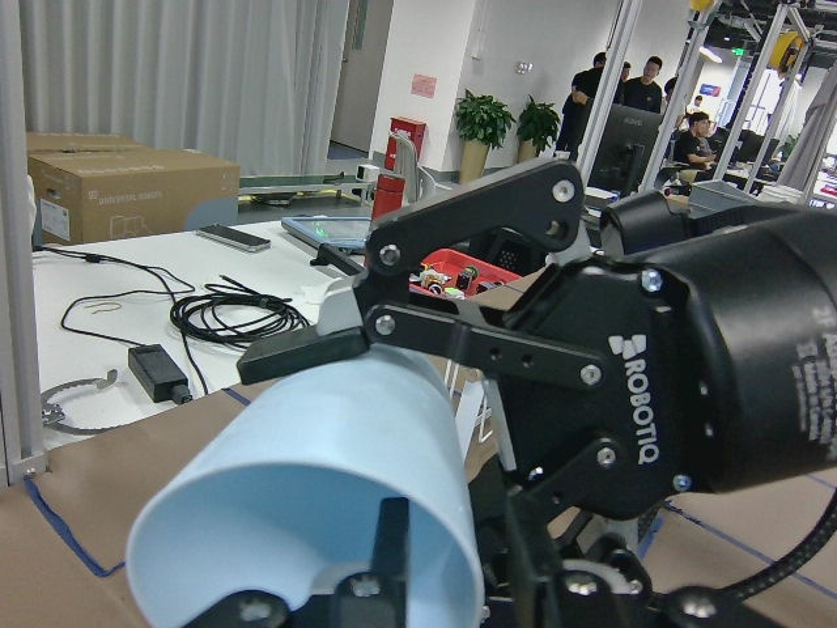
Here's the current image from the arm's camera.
Question: Tell the distance of the fingers tips to the white IKEA cup at x=271, y=510. Round it.
Answer: 6 cm

